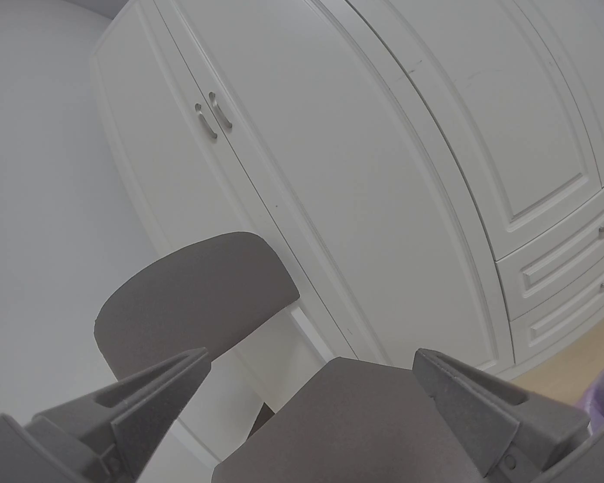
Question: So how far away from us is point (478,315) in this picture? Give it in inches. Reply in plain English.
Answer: Approximately 17.0 inches.

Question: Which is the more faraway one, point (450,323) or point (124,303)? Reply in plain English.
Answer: It's point (450,323).

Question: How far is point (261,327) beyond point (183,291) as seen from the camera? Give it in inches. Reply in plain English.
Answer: Estimated 8.6 inches.

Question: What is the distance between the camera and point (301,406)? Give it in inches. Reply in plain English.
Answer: About 14.2 inches from the camera.

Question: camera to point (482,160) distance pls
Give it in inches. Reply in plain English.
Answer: The depth is 14.1 inches.

